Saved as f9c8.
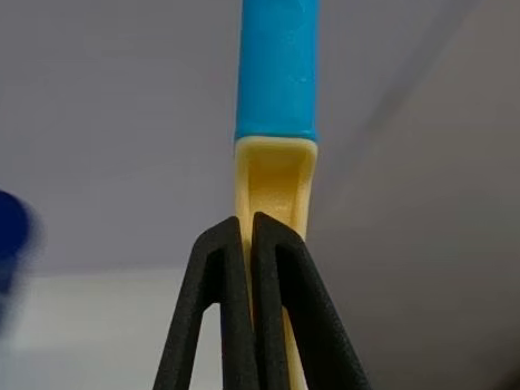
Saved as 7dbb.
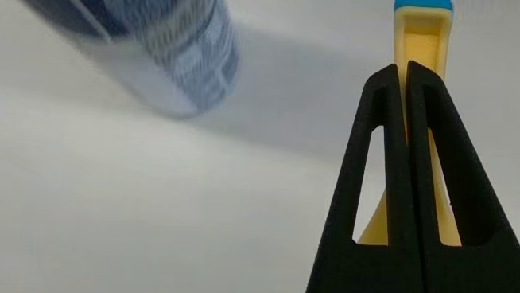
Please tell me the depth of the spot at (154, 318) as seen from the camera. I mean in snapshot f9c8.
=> Roughly 584 millimeters from the viewpoint.
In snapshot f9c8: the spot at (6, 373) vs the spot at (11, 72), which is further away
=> The spot at (6, 373) is deeper.
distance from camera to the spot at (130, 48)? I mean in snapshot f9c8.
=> Somewhere near 425 millimeters.
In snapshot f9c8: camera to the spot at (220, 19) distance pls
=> Looks like 436 millimeters.
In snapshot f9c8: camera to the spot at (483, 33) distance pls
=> It's 520 millimeters away.
